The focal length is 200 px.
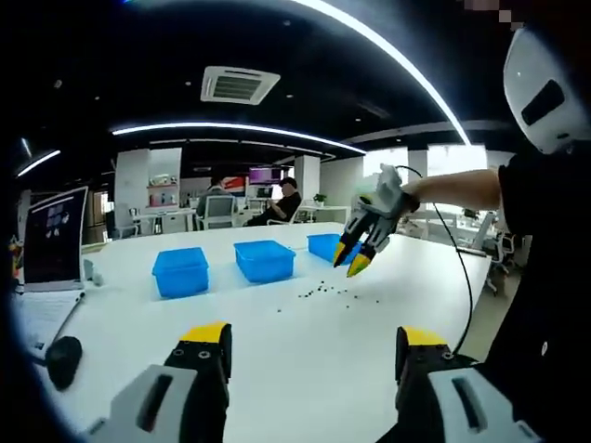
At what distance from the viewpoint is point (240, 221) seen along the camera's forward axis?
3108mm

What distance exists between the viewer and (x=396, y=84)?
73.94 inches

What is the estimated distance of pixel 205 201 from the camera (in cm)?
252.8

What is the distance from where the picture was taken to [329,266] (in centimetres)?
51.0

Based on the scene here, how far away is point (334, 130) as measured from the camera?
3.830 m

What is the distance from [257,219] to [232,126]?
2077mm

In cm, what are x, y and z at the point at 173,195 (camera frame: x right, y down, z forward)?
(-245.8, -56.8, 336.4)

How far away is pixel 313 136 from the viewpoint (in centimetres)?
405.4

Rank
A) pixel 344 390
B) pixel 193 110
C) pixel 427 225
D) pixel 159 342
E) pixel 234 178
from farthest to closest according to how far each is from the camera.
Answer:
pixel 234 178 → pixel 193 110 → pixel 427 225 → pixel 159 342 → pixel 344 390

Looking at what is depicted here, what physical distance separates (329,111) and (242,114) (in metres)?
1.554

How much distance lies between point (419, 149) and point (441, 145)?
0.569 metres

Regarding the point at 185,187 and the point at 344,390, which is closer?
the point at 344,390

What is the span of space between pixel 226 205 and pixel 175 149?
7.136 feet

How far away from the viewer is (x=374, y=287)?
14.63 inches

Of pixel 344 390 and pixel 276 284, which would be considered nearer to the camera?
pixel 344 390

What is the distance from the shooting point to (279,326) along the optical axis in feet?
0.822

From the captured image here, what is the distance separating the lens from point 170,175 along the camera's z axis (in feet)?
10.981

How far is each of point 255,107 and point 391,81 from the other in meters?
2.159

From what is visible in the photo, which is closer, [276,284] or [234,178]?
[276,284]

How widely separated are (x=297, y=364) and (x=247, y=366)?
0.057 m

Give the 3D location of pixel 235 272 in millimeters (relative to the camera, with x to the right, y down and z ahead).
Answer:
(-148, 123, 453)

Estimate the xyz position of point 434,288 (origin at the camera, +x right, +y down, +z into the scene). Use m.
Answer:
(0.310, 0.144, 0.338)

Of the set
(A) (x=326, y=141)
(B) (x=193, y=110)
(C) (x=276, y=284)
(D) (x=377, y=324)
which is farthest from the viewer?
(A) (x=326, y=141)
